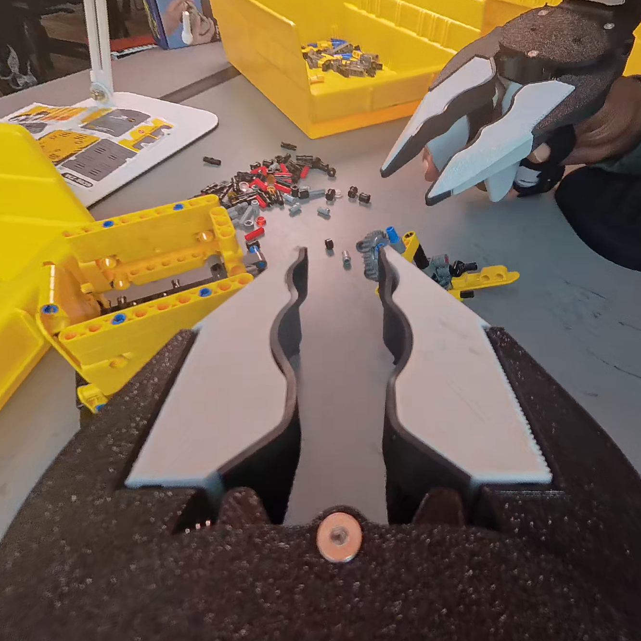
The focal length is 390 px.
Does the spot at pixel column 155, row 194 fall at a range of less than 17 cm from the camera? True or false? false
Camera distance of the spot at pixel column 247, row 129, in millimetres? That's 403 mm.
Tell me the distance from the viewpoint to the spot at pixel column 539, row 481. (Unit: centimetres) Roughly 6.3 cm from the viewpoint.
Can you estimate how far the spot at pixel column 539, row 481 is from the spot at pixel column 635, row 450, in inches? Around 6.8 in.
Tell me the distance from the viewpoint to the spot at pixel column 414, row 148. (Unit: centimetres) It's about 22.8 cm away.
